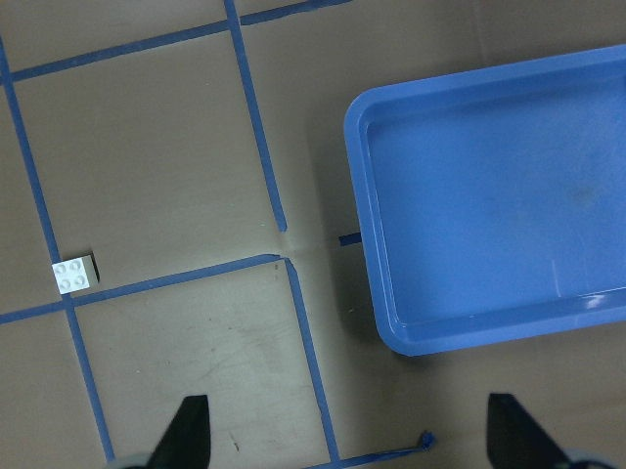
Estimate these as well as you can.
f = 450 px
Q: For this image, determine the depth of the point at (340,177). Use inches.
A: 18.6 in or so.
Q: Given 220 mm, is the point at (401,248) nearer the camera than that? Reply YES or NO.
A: NO.
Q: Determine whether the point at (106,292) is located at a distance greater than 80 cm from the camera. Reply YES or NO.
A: NO.
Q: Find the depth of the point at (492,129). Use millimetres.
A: Close to 464 mm.
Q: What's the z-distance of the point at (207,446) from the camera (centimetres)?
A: 14.3 cm or so.
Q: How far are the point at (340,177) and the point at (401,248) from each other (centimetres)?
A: That's roughly 9.8 cm.
